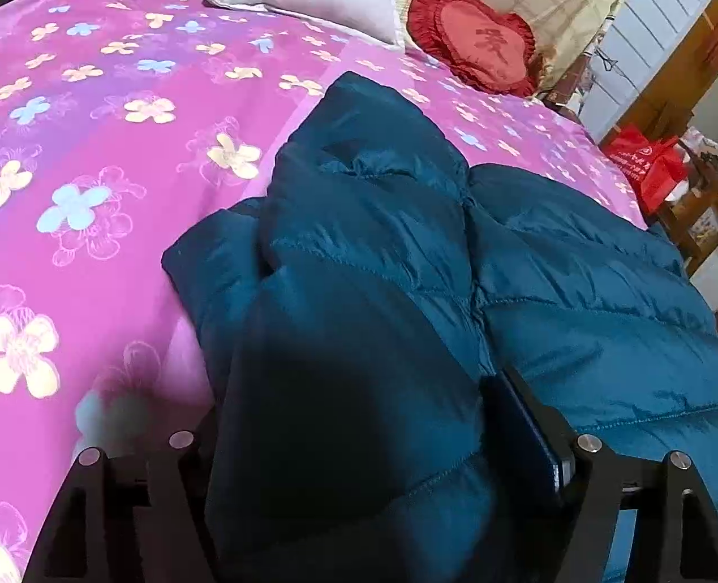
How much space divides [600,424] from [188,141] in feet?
0.876

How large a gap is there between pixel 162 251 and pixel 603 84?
1.516 metres

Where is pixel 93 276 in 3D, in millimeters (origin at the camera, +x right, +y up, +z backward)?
(-109, 6, -112)

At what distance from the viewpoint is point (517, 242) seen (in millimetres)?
154

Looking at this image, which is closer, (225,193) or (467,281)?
(467,281)

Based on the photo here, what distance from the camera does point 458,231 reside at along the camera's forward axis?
0.149m

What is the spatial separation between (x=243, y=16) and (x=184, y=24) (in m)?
0.125

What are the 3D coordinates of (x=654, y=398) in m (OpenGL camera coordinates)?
(0.159, -0.059, -0.132)

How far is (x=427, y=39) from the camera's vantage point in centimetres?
72.8

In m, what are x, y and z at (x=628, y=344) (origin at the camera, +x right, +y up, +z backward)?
(0.139, -0.028, -0.140)

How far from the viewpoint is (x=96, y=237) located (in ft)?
0.398

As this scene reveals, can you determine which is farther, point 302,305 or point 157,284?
point 157,284

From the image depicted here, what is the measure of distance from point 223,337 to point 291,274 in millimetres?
30

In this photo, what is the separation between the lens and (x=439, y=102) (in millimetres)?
426

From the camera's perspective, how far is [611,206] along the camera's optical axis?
0.574m

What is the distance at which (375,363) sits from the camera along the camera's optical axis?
9.3 centimetres

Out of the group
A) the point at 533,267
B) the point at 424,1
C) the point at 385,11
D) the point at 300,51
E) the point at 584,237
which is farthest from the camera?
the point at 424,1

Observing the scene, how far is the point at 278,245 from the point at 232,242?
2.2 centimetres

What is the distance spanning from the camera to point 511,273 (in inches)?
5.74

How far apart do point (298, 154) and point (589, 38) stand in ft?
3.665

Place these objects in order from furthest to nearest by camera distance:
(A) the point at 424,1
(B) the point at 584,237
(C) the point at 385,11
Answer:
(A) the point at 424,1, (C) the point at 385,11, (B) the point at 584,237

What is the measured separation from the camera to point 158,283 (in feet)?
0.406

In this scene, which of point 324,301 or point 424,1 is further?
point 424,1
